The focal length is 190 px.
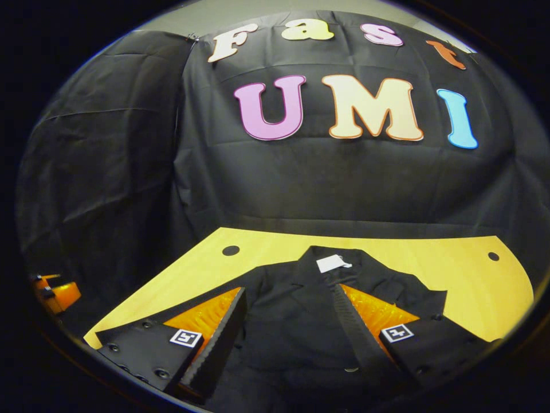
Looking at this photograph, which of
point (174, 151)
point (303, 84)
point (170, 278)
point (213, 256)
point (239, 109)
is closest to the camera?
point (170, 278)

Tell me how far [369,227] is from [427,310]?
1.681 feet

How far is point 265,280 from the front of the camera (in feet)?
1.208

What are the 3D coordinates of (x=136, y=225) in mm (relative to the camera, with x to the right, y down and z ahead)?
(-609, 72, 659)

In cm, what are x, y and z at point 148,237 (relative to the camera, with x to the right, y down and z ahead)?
(-58.0, 14.3, 70.9)

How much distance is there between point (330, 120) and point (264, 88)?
0.974ft

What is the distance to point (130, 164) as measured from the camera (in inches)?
24.13

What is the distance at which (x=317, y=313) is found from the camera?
26.7 centimetres

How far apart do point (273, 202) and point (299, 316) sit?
1.824 ft

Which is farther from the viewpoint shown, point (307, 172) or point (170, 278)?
point (307, 172)

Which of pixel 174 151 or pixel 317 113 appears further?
pixel 174 151

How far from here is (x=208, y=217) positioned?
0.869 m

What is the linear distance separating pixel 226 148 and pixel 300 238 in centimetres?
51.4

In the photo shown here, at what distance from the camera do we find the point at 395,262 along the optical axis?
38.4 cm

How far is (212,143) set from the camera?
2.462 ft

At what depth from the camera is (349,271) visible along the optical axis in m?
0.372

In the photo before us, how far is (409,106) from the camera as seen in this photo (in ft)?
1.505

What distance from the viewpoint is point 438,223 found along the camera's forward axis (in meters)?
0.565

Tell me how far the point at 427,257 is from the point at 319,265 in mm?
307

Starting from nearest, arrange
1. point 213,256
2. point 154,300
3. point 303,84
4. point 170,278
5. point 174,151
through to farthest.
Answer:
point 154,300
point 170,278
point 213,256
point 303,84
point 174,151

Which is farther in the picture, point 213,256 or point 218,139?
point 218,139

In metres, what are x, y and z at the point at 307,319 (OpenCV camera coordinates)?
(0.053, 0.210, 0.257)

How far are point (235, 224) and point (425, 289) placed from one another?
79.3cm
